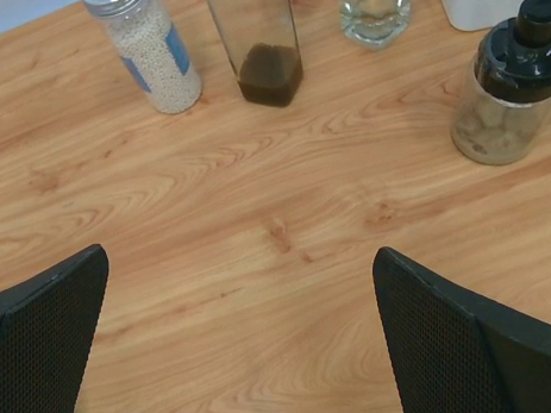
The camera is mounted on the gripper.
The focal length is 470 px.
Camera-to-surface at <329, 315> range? 36.9 cm
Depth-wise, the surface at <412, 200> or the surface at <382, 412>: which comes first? the surface at <382, 412>
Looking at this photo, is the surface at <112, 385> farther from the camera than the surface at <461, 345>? yes
